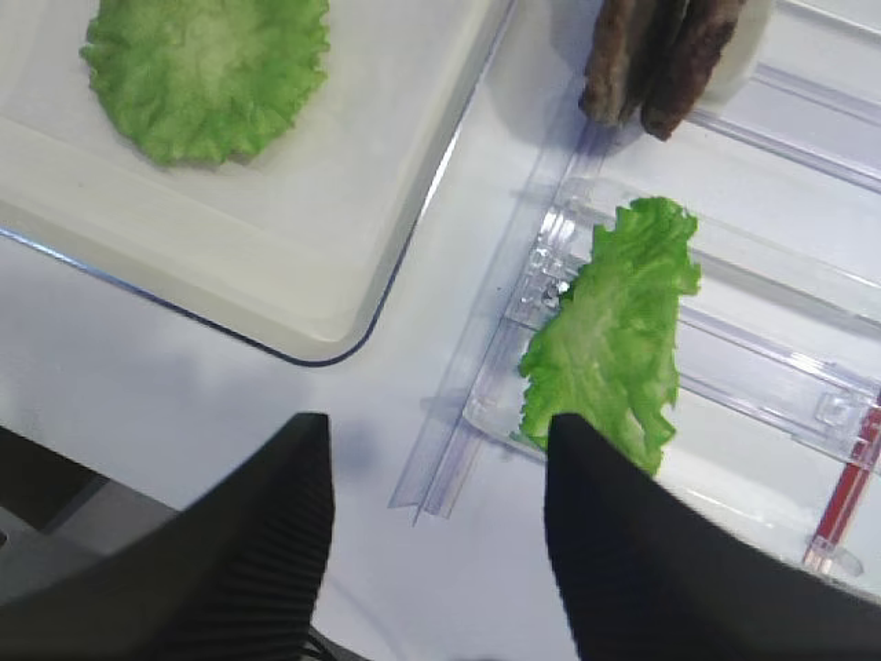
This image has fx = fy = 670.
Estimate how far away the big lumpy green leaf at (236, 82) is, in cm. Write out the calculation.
Physical size ≈ 10.9 cm
Edge pixels: (91, 82), (321, 82)
Size in the image = 321 - 91 = 230 px
Distance from the camera = focal length × physical size / size in the image = 670 × 10.9 / 230 = 31.8 cm
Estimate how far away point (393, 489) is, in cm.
32.1
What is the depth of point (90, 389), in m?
0.335
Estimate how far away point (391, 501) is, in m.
0.321
